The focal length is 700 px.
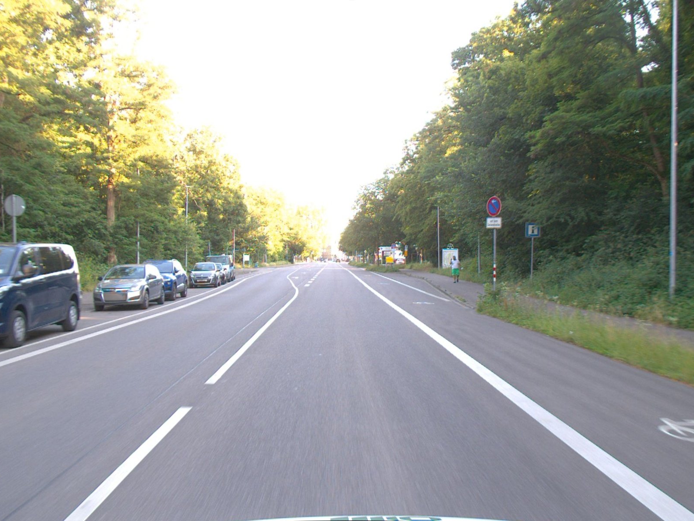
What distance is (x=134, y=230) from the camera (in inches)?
1998

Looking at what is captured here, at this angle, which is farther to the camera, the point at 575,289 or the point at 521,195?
the point at 521,195

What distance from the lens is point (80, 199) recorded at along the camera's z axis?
1675 inches

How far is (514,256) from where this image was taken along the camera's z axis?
122ft

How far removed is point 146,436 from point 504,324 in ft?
42.8

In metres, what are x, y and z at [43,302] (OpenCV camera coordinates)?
(-6.28, 0.83, 14.49)

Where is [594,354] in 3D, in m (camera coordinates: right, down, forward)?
(4.37, 1.57, 12.37)

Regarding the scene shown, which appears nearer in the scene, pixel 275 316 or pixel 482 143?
pixel 275 316

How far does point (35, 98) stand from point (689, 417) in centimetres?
2619

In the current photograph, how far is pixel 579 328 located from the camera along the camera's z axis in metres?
13.8

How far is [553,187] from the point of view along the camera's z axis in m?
33.5

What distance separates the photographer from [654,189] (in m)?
29.0

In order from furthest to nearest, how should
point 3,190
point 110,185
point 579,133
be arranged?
point 110,185 > point 3,190 > point 579,133

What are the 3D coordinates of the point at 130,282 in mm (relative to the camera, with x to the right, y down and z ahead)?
(-7243, 711, 23486)

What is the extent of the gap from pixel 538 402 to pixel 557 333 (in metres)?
7.17

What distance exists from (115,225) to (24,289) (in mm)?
30283

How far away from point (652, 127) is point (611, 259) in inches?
192

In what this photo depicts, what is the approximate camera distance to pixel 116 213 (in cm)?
4529

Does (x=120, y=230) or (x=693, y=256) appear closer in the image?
(x=693, y=256)

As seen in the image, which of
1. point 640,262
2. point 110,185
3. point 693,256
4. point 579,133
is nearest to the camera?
point 693,256

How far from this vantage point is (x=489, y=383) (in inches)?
356

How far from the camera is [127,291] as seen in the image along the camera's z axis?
22912 millimetres

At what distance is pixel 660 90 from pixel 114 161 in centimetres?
3416
